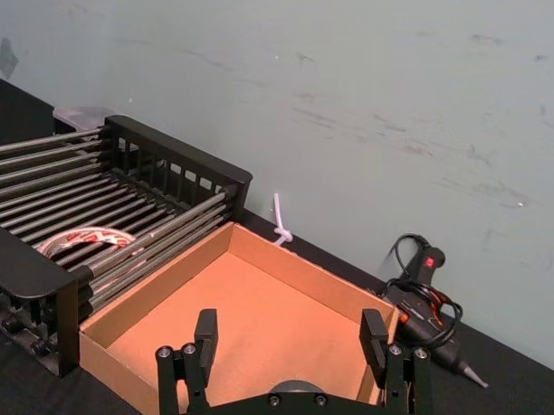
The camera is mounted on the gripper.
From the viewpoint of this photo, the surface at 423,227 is 42.0 cm away.
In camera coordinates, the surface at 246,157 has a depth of 50.0 cm.
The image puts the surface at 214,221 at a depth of 38.3 cm.
